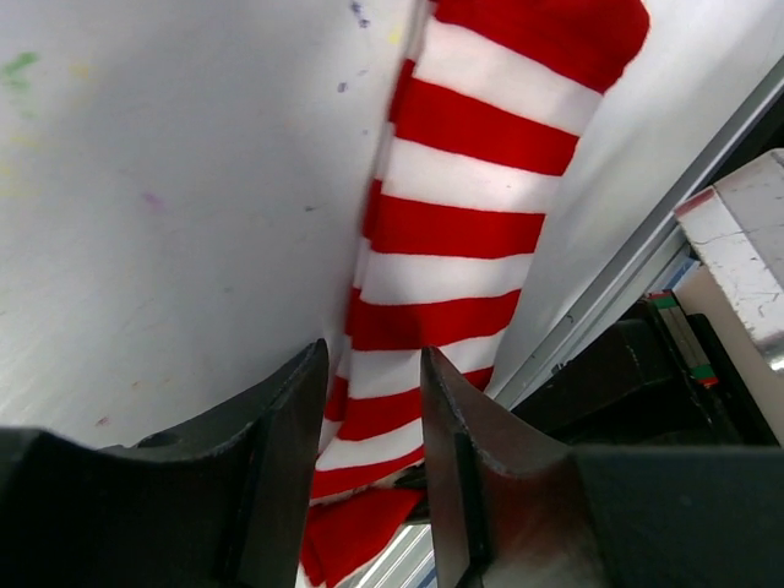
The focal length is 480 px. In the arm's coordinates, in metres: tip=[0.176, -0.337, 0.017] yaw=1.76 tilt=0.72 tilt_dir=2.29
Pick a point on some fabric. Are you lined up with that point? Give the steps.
Fabric: pixel (505, 80)
Going straight down, the gripper lands at: (360, 344)
Error right in the image: about 0.048 m
Error up in the image: about 0.075 m
Image right, in the arm's axes = (cos(yaw), sin(yaw)) = (cos(1.76), sin(1.76)) = (-0.188, 0.982)
Image up, in the arm's axes = (-sin(yaw), cos(yaw)) = (-0.982, -0.188)
Move = error right * image right + error up * image up = 0.048 * (-0.188, 0.982) + 0.075 * (-0.982, -0.188) = (-0.083, 0.033) m
Goal = tip + move = (0.176, -0.337) + (-0.083, 0.033) = (0.093, -0.304) m
Length of the move = sqrt((-0.083)^2 + 0.033^2) = 0.089 m
Lined up (within 0.02 m)? 0.089 >= 0.02, so no
